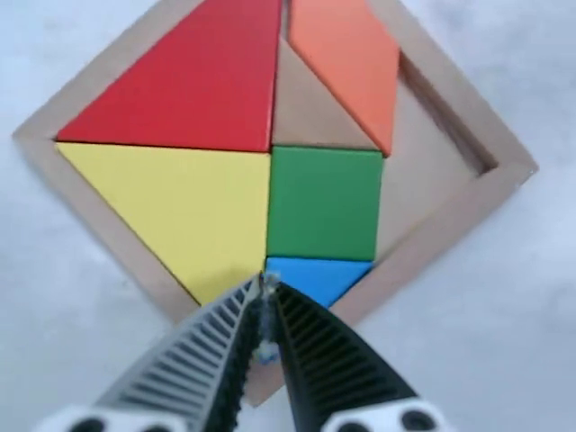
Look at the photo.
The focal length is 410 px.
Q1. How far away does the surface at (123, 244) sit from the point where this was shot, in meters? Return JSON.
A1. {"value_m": 0.123}

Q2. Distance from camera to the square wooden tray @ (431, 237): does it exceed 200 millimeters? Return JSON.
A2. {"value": false}

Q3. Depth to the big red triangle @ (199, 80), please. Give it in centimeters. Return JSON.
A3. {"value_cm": 11.9}

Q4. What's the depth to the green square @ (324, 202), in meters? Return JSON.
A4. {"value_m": 0.119}

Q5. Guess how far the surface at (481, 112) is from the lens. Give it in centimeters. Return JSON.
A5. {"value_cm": 12.2}

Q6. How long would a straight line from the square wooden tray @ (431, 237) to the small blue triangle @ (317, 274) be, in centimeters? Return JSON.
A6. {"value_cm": 3.7}

